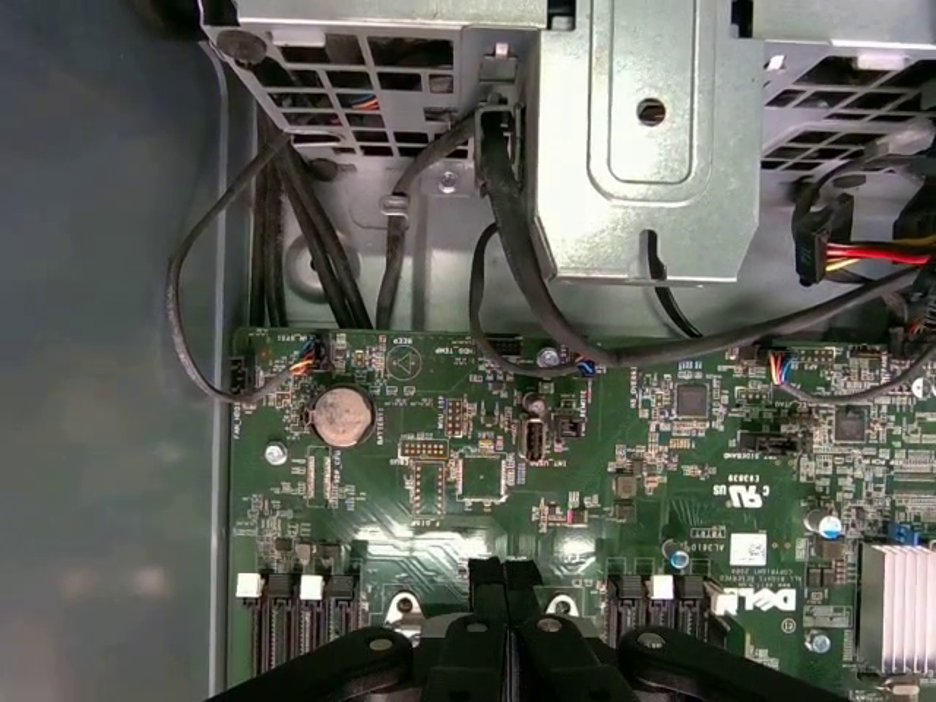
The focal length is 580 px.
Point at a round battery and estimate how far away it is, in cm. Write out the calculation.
Pixel: (341, 416)
Edges: (319, 438), (365, 392)
Size in pixels = sqrt((365 - 319)^2 + (438 - 392)^2) = 65 px
Physical size: about 2.2 cm
Depth = focal length * physical size / size in pixels = 580 * 2.2 / 65 = 19.6 cm
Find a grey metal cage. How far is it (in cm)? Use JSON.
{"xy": [644, 146], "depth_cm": 12.2}
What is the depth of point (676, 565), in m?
0.198
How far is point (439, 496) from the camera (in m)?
0.204
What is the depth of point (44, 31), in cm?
10.9
